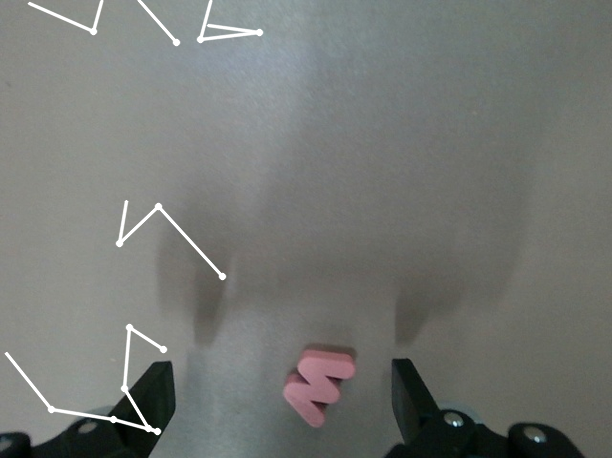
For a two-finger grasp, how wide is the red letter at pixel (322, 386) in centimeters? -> 2.4 centimeters
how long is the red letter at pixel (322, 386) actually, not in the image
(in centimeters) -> 3.4 centimeters
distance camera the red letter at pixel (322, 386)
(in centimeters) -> 16.8 centimeters
